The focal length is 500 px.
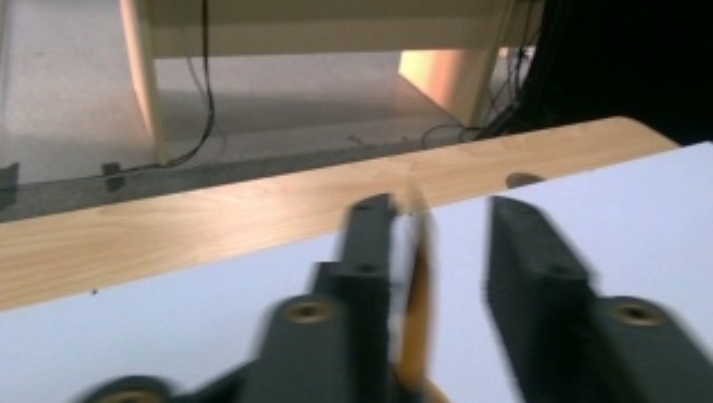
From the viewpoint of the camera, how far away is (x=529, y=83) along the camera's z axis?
147.1cm

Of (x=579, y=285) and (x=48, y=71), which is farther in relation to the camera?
(x=48, y=71)

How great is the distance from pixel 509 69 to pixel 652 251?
1.59m

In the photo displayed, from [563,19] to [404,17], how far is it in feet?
1.62

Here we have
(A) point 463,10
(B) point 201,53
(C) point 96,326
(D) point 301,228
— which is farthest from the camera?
(A) point 463,10

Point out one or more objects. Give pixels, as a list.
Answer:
- brush (418, 288)

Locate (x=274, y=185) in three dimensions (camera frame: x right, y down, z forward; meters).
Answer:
(-0.064, -0.012, 0.399)

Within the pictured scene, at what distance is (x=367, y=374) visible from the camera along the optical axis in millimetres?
84

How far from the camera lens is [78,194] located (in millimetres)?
1443

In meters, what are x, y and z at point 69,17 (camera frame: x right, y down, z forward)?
(-1.364, -0.878, 2.506)

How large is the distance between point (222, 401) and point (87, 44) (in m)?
2.58

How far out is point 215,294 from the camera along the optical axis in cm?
27.5

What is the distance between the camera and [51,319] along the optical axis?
25.1 cm

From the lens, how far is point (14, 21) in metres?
2.38

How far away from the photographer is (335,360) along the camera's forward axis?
65 millimetres

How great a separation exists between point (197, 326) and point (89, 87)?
198.5 centimetres

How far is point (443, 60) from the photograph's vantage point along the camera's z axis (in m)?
2.04

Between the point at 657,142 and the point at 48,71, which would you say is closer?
the point at 657,142
